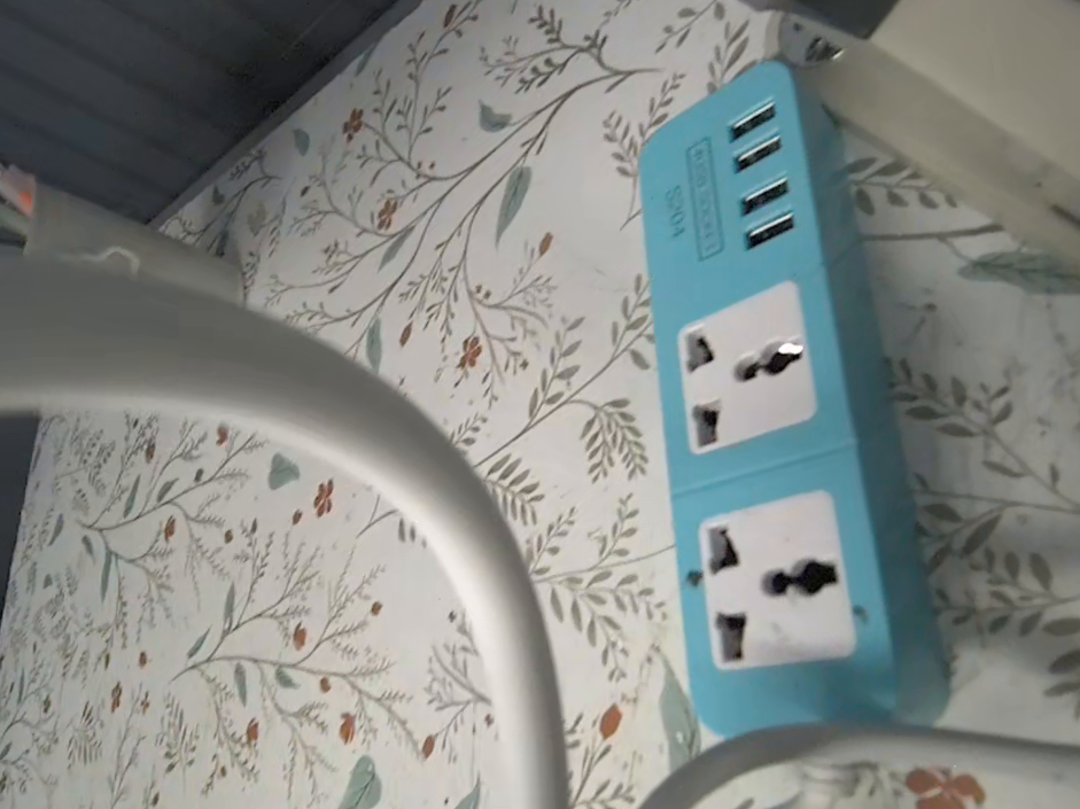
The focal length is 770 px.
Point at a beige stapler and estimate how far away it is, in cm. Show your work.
Pixel: (1042, 85)
Opposite edges: (961, 197), (1077, 2)
Span in pixels = sqrt((1077 - 961)^2 + (197 - 2)^2) = 227 px
Physical span ≈ 4.6 cm
Depth = focal length * physical span / span in pixels = 770 * 4.6 / 227 = 15.6 cm
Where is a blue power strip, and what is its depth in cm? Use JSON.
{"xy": [779, 456], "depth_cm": 17.7}
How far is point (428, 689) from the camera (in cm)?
28.9
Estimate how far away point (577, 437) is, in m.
0.26
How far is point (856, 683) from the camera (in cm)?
15.7
